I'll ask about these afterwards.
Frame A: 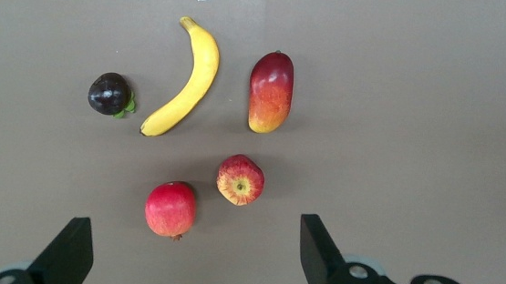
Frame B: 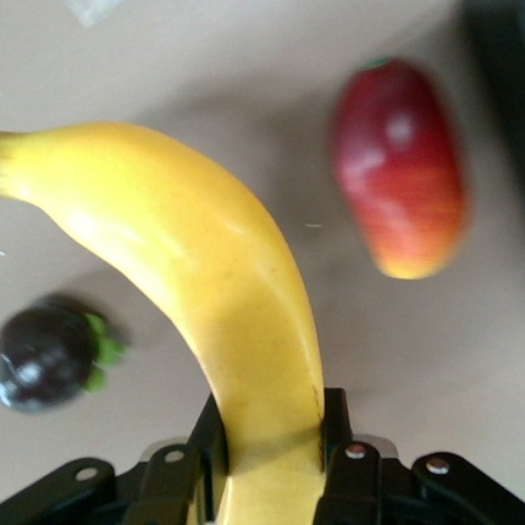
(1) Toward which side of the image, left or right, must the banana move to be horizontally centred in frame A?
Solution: Right.
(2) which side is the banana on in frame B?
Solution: Left.
